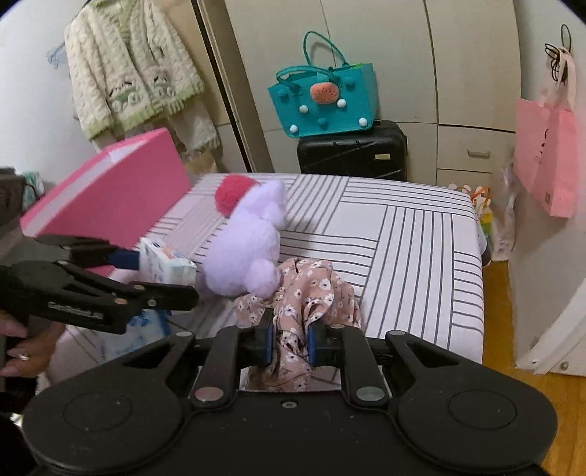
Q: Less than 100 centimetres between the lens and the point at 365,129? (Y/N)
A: Y
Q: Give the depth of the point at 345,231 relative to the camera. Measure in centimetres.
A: 26.0 centimetres
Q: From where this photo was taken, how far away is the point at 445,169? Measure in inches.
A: 35.9 inches
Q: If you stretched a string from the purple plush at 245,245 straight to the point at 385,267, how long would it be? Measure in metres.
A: 0.115 metres
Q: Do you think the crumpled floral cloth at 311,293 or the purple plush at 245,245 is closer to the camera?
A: the crumpled floral cloth
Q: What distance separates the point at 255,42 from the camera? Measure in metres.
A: 0.781 metres
